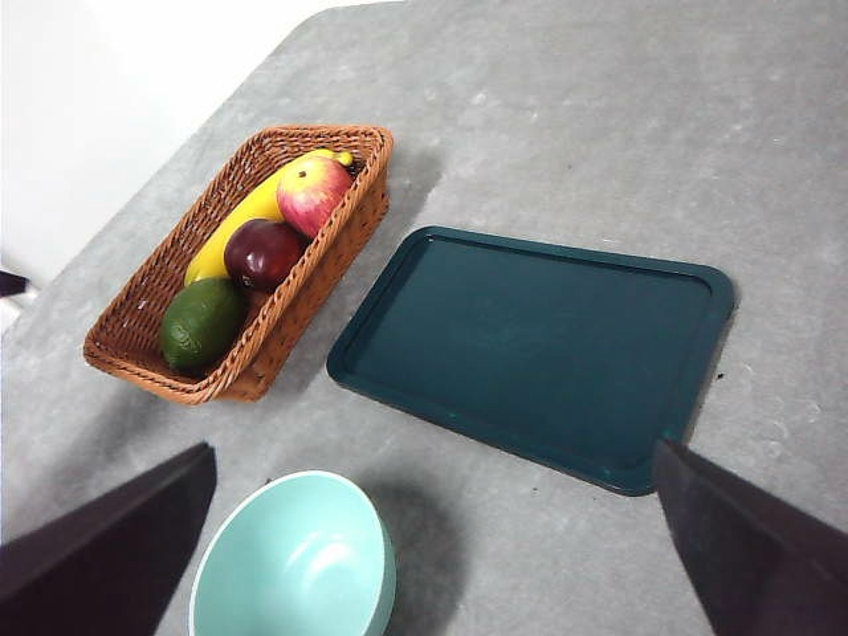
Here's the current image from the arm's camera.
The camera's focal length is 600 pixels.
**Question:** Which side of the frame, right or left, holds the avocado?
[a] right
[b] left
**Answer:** b

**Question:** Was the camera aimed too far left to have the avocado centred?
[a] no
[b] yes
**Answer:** a

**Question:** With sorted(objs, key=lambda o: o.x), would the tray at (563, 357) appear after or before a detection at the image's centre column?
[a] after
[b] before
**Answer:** a

